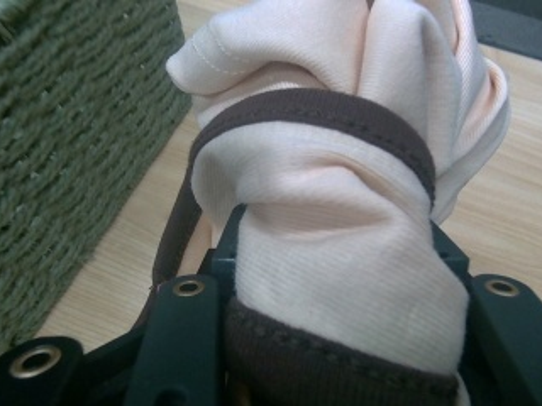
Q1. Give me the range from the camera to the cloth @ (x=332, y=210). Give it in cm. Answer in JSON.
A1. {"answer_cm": 6.7}

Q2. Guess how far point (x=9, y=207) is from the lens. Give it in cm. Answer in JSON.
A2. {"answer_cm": 15.3}

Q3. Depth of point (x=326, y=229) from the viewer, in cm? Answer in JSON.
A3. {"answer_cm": 6.8}

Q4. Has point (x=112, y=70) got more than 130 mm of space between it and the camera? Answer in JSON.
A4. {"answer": true}

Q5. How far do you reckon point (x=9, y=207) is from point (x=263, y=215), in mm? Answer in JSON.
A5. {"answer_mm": 129}

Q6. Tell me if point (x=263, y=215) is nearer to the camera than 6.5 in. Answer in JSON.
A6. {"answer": true}

